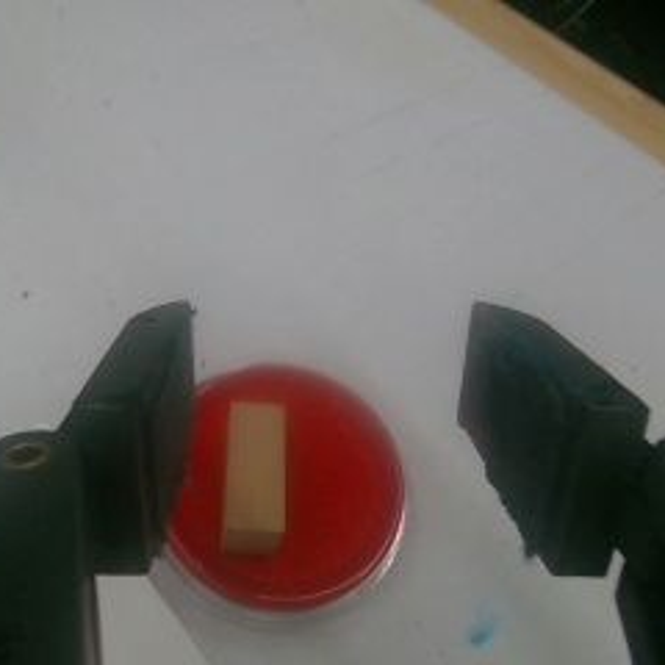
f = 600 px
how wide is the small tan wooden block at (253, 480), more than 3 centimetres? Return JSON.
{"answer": false}
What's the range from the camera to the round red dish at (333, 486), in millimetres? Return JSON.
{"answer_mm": 181}
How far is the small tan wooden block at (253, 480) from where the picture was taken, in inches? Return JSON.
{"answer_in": 6.2}
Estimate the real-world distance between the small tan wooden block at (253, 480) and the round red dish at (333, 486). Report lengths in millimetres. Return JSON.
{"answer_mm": 35}
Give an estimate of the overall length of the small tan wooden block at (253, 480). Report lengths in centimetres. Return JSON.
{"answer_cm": 3.9}
